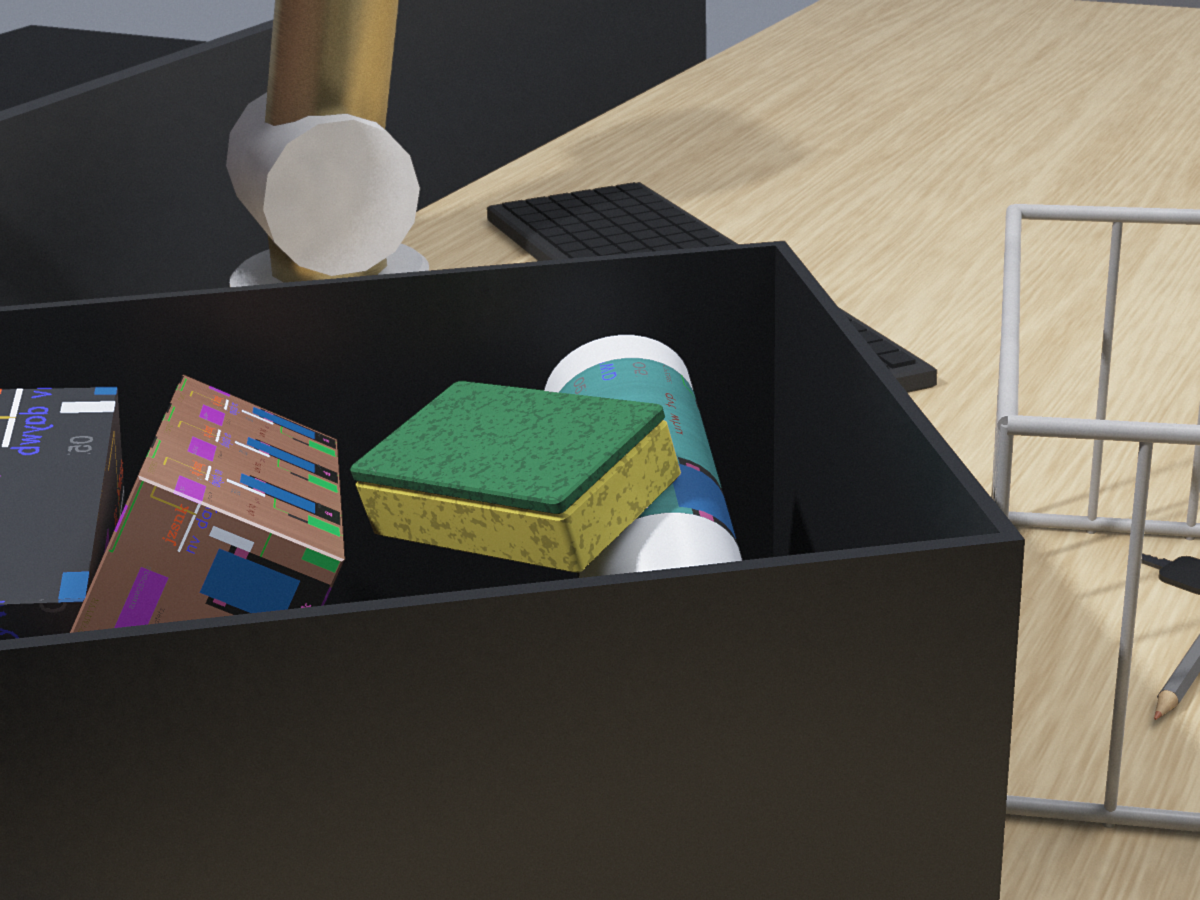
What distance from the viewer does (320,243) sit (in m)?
1.189

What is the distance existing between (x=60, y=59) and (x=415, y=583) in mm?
5734

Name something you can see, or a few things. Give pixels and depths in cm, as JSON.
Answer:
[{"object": "sponge", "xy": [518, 473], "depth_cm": 68.7}]

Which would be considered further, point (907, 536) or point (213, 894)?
point (907, 536)

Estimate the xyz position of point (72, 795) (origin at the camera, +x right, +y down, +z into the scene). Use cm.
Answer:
(-15.9, 10.4, 56.6)

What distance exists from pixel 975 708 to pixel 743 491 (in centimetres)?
30.1

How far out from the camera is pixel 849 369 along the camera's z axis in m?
0.744

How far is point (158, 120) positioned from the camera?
4.839ft

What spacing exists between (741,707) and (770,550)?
32.4 centimetres

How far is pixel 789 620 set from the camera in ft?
1.910

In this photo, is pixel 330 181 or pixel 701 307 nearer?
pixel 701 307

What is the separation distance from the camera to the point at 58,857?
0.575m

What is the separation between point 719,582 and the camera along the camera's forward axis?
572mm

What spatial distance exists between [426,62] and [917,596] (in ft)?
4.298

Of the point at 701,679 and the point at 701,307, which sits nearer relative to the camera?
the point at 701,679

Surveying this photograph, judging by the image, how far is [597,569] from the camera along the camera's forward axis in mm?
701

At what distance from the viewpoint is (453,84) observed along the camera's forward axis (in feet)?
6.064

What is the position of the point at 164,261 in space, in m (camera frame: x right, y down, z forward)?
(-0.351, -0.152, 1.510)
